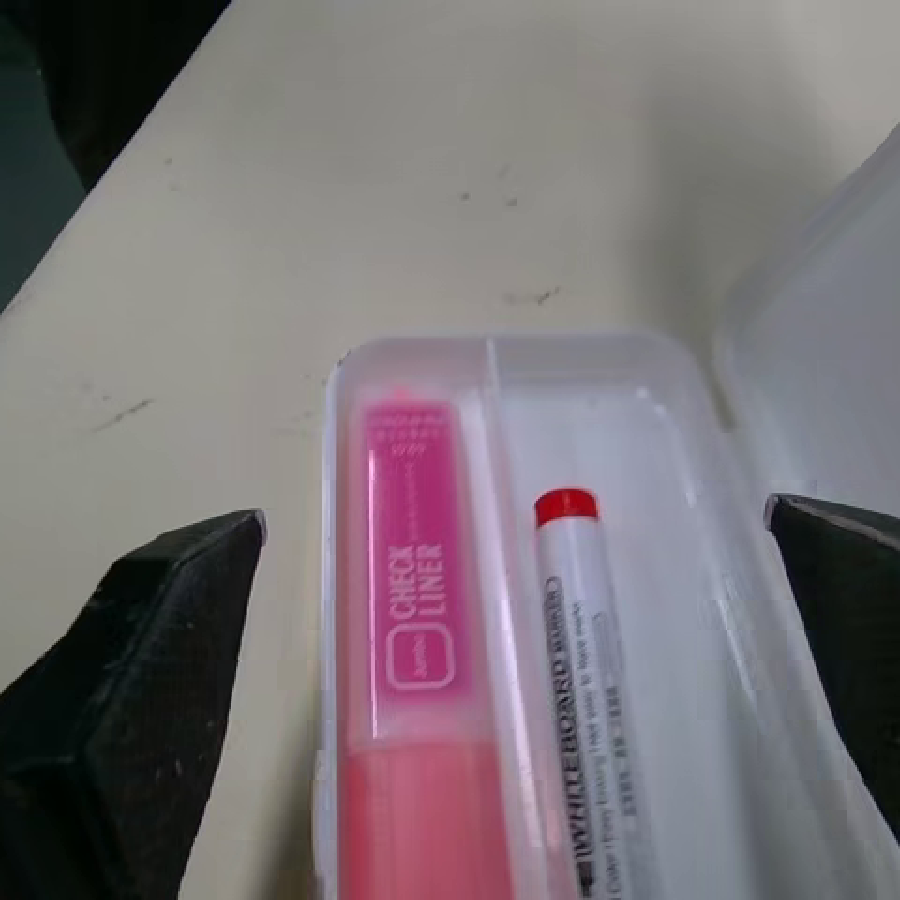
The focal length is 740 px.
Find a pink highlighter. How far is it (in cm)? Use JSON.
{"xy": [422, 835], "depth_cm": 11.7}
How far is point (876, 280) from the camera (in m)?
0.139
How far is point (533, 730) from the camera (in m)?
0.140
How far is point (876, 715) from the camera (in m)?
0.078
